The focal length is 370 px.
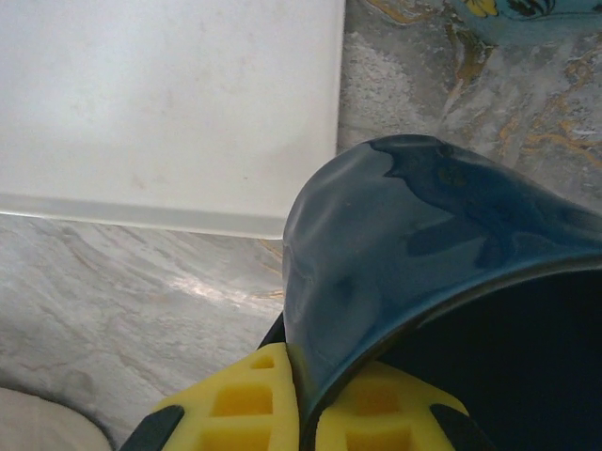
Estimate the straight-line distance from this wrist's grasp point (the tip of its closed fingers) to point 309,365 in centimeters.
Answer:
2.6

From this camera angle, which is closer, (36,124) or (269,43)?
(269,43)

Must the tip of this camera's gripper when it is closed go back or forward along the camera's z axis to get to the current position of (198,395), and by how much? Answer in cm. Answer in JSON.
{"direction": "back", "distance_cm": 2.6}

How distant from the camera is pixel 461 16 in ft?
0.579

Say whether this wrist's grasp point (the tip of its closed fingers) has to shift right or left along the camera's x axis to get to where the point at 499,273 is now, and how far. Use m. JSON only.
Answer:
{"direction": "right", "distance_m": 0.027}

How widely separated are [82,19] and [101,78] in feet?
0.111

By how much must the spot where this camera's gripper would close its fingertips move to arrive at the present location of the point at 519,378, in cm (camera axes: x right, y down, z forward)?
(6.8, 1.3, 2.3)

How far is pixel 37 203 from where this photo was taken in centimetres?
24.8

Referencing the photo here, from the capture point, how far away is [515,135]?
7.22 inches

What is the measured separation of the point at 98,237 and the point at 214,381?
21.6 centimetres

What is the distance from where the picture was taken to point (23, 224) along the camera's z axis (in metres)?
0.260

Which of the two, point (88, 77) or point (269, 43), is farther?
point (88, 77)

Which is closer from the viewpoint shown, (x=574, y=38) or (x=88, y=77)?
(x=574, y=38)

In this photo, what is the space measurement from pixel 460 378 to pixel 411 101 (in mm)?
134

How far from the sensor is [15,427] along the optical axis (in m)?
0.268

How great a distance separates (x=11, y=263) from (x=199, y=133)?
0.184m

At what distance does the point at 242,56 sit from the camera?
0.654 ft

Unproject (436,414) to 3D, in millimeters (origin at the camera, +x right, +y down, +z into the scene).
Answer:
(22, 31, 59)

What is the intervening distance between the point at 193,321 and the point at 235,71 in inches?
6.36

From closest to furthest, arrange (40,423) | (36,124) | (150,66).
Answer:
(150,66) → (36,124) → (40,423)

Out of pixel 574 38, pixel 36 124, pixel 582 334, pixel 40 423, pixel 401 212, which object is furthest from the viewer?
pixel 40 423

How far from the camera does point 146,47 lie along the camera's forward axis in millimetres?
209

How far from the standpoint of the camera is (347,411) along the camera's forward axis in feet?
0.209

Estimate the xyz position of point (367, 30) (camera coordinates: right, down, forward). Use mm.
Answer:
(33, -100, 187)

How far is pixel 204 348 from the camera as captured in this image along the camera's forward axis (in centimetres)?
25.1

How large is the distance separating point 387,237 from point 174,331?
224 millimetres

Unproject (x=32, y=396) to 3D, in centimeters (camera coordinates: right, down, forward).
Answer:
(-21.5, 13.6, 28.9)
